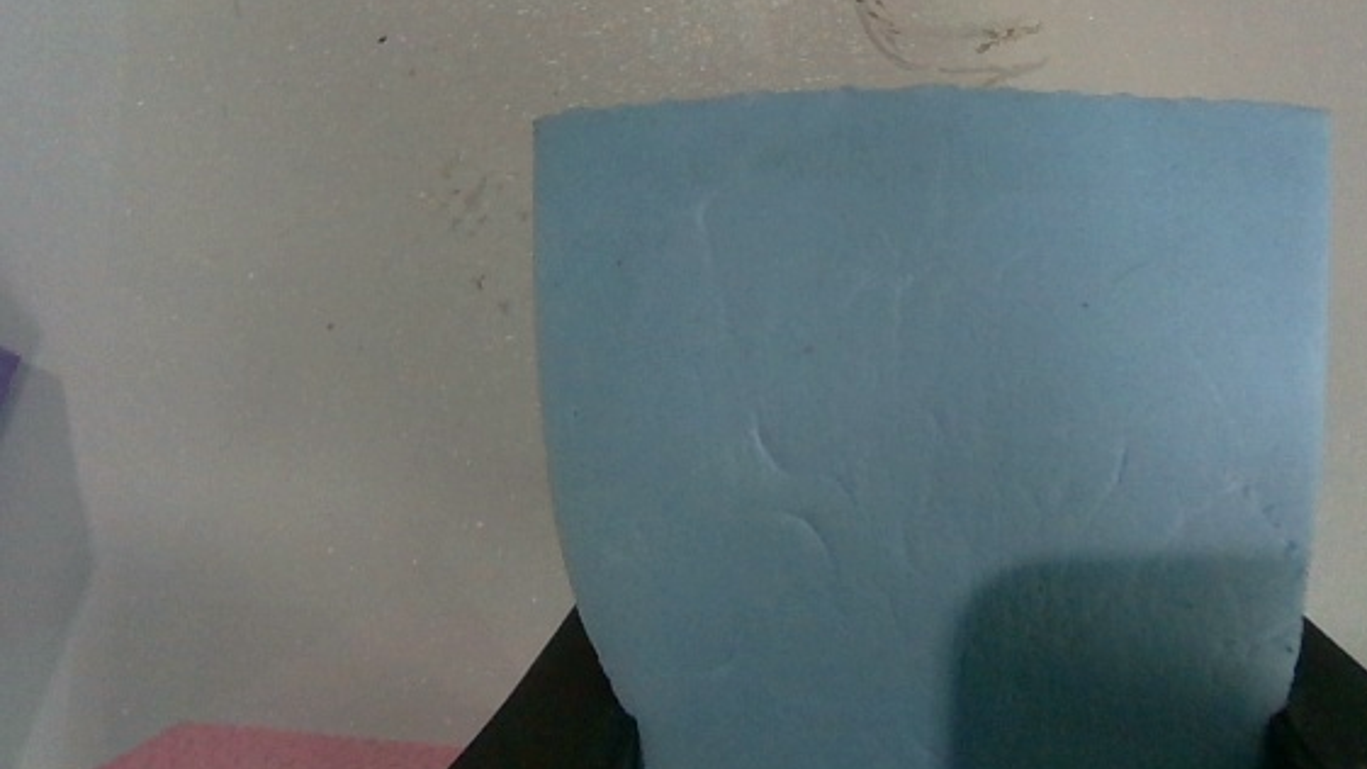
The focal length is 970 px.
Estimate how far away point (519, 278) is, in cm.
16.2
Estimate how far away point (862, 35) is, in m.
0.158
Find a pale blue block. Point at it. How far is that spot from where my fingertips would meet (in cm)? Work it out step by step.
Where the fingertips would meet: at (856, 477), depth: about 10.0 cm
Pale blue block: at (937, 468), depth: about 6.6 cm
Forward = object depth - fingertip depth = 6.6 - 10.0 = -3.4 cm
Right of the fingertips: about 0.3 cm
Down from the fingertips: about -0.8 cm
Total distance = sqrt(forward^2 + right^2 + down^2) = sqrt((-3.4)^2 + 0.3^2 + (-0.8)^2) = 3.5 cm
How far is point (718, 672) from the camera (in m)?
0.068
